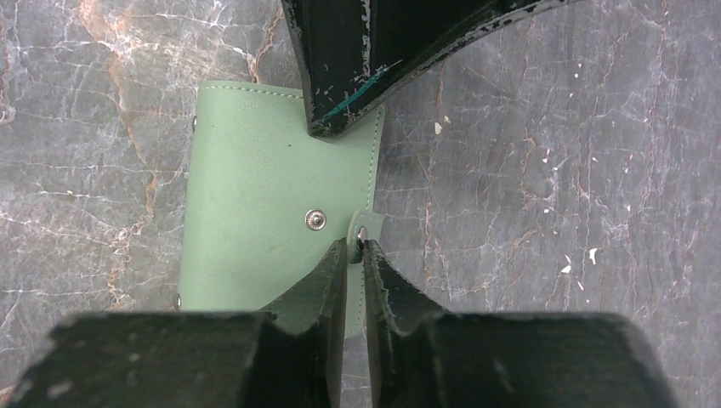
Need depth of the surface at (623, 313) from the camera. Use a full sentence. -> The distance from the camera to the surface at (623, 313) is 25.7 cm.
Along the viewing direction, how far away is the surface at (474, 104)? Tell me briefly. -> The surface at (474, 104) sits 20.7 cm from the camera.
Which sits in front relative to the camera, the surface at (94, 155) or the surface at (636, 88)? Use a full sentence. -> Comparing the surface at (94, 155) and the surface at (636, 88), the smaller distance from the camera belongs to the surface at (94, 155).
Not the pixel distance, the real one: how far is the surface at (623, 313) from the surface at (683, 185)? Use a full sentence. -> Going straight from the surface at (623, 313) to the surface at (683, 185) covers 11.0 cm.
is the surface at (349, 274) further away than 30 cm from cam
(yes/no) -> No.
